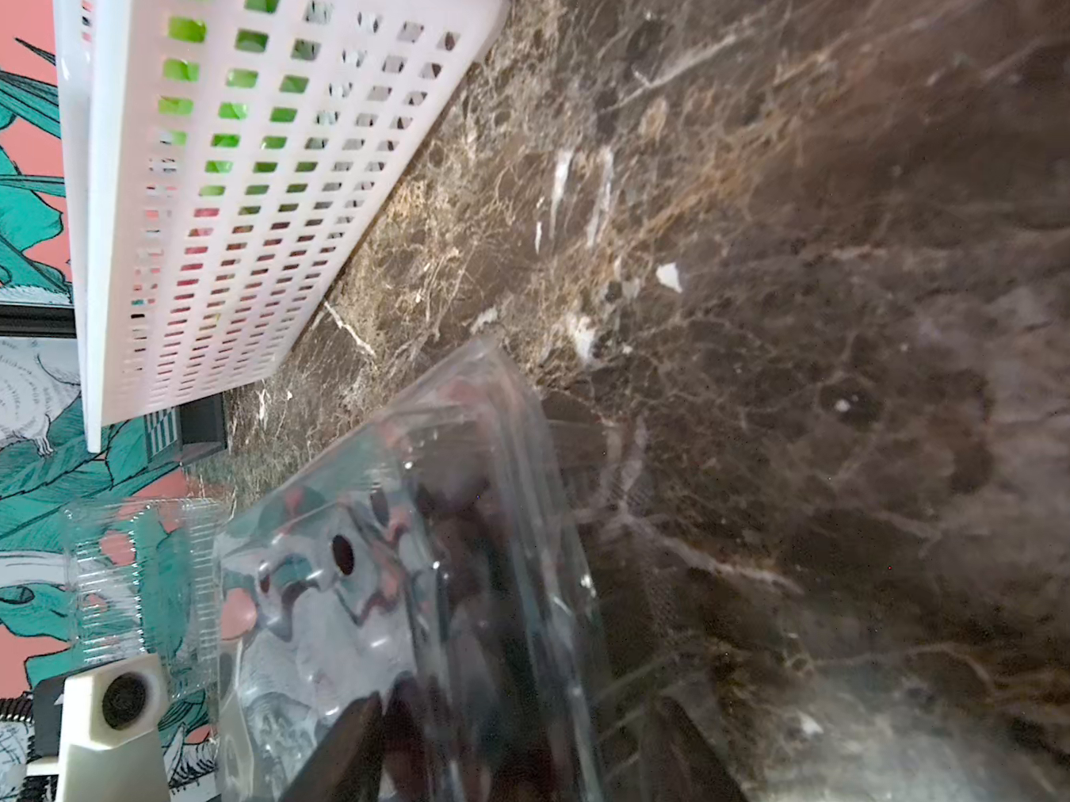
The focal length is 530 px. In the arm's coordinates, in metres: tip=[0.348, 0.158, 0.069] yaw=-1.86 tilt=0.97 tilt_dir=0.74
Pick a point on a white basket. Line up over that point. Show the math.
White basket: at (230, 174)
Where the gripper would land: (690, 636)
Gap right in the image ~ -0.110 m
Gap up in the image ~ 0.117 m
Image right, in the arm's axes = (cos(yaw), sin(yaw)) = (cos(-1.86), sin(-1.86)) = (-0.285, -0.958)
Image up, in the arm's axes = (-sin(yaw), cos(yaw)) = (0.958, -0.285)
Move = gap right * image right + gap up * image up = -0.110 * (-0.285, -0.958) + 0.117 * (0.958, -0.285) = (0.143, 0.072) m
Target = tip + move = (0.348, 0.158) + (0.143, 0.072) = (0.491, 0.230) m
Distance to move = sqrt(0.143**2 + 0.072**2) = 0.160 m
Lined up already (within 0.02 m)? 0.160 >= 0.02, so no
